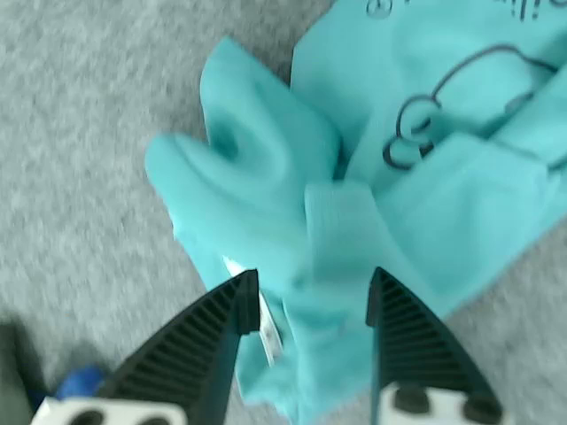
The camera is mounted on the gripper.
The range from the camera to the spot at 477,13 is 190 mm.
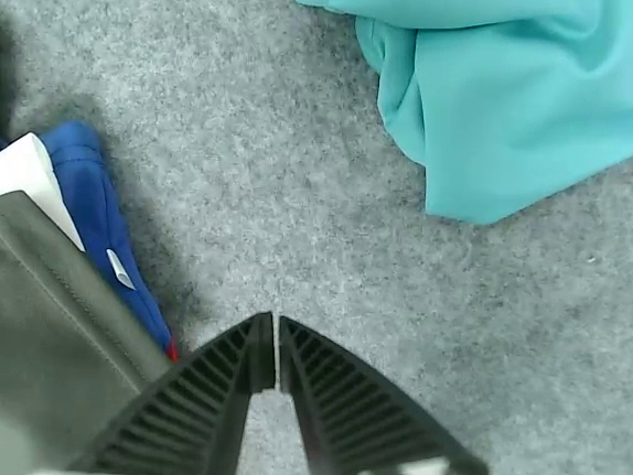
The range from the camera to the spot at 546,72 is 178 mm.
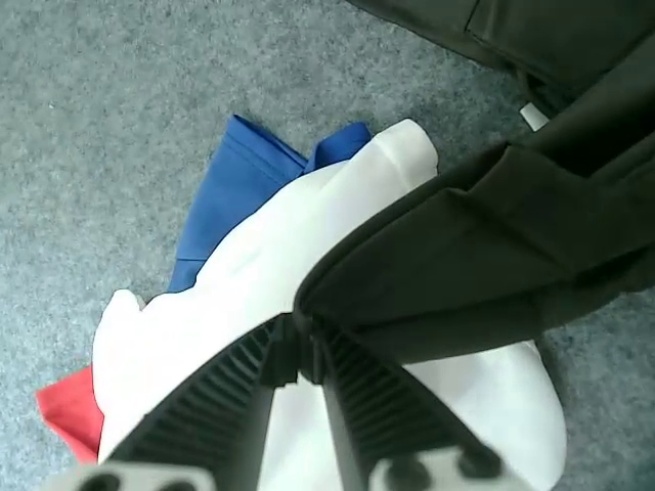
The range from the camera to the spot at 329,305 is 152 mm.
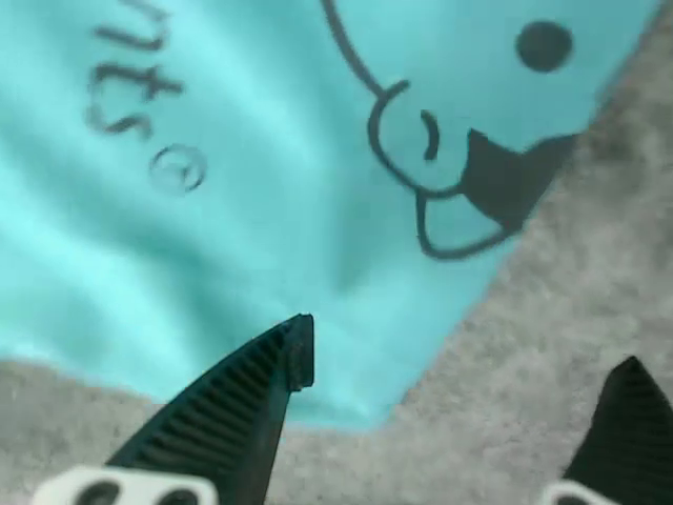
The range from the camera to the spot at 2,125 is 125 mm.
